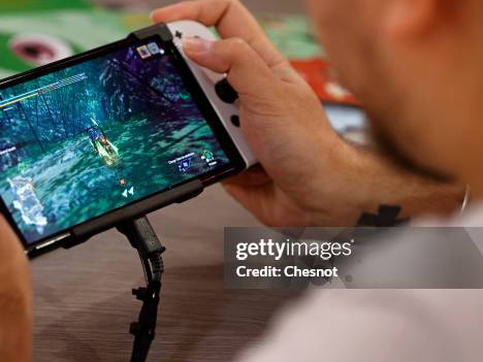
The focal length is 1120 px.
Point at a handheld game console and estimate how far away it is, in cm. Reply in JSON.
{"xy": [204, 79], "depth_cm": 71.4}
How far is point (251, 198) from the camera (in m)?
0.76
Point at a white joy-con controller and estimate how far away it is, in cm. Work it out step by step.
Position in the image: (214, 86)
Edge pixels: (182, 21), (253, 165)
Span in the image = √((253 − 182)² + (165 − 21)²) = 161 px
True span ≈ 10.3 cm
Depth = focal length × true span ÷ span in the image = 1120 × 10.3 ÷ 161 = 71.7 cm
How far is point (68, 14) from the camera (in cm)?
95.9
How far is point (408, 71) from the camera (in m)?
0.51
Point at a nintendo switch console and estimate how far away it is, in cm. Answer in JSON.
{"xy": [93, 136], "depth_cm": 67.4}
